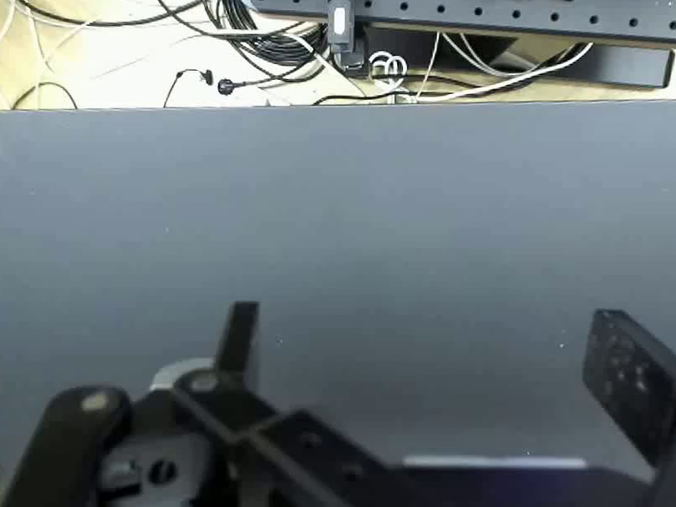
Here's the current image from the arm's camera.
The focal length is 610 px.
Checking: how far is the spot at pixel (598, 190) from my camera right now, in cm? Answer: 54.1 centimeters
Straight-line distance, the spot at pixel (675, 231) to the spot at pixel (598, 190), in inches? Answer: 2.9 inches
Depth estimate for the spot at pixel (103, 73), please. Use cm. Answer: 160.5 centimeters
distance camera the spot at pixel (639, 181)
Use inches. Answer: 21.1 inches
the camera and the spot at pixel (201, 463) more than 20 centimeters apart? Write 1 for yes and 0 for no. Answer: 0
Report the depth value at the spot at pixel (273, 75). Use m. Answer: 1.463 meters
